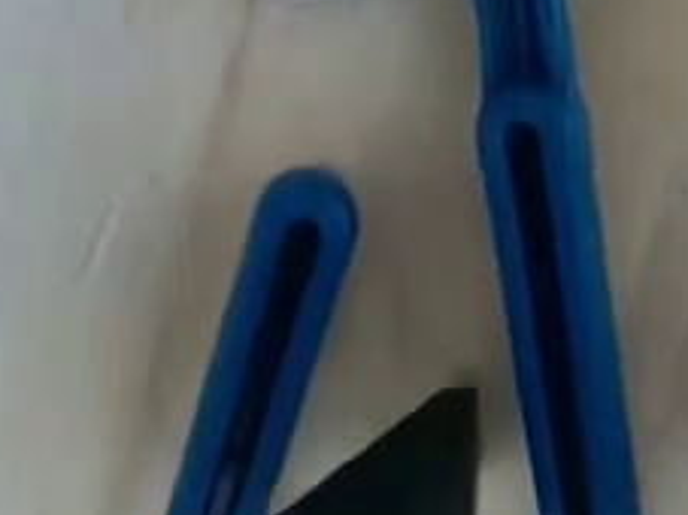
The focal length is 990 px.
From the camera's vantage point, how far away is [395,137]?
92 millimetres

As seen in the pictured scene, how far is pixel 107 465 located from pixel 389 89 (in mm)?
50

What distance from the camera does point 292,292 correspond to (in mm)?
97

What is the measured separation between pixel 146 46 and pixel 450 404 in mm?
44

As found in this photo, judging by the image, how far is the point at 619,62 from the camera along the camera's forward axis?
89 millimetres

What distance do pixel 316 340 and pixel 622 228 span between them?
0.103 ft

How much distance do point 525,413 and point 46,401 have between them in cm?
5.0

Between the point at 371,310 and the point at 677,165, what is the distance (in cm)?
3.3

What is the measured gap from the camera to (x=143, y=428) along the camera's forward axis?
0.108 metres

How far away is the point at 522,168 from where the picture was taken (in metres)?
0.088

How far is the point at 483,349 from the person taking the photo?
0.314 feet

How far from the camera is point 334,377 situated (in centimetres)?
10.0

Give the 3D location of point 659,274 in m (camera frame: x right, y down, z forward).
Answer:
(0.031, 0.002, 0.093)

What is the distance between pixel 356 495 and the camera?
79 millimetres

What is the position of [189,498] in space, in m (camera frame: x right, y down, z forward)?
(-0.015, 0.025, 0.106)

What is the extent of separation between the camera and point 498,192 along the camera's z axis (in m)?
0.087

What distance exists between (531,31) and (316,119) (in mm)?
22

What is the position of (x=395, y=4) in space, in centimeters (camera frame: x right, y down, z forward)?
(0.5, -2.2, 8.9)
